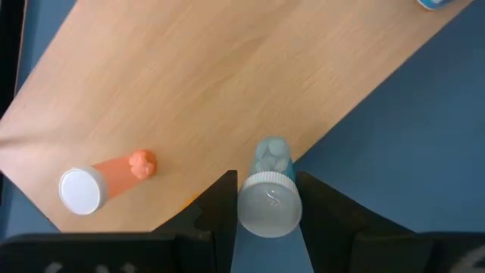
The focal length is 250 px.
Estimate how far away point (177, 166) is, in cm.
19.0
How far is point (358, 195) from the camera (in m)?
0.21
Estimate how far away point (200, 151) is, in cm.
18.4
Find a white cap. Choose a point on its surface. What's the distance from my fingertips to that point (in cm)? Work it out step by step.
Where the fingertips would meet: pixel (267, 181), depth: about 11.0 cm
White cap: pixel (83, 194), depth: about 13.8 cm
Ahead = object depth - fingertip depth = 13.8 - 11.0 = 2.8 cm
Right of the fingertips: about -10.1 cm
Down from the fingertips: about 1.3 cm
Straight-line distance = sqrt(ahead^2 + right^2 + down^2) = sqrt(2.8^2 + (-10.1)^2 + 1.3^2) = 10.6 cm
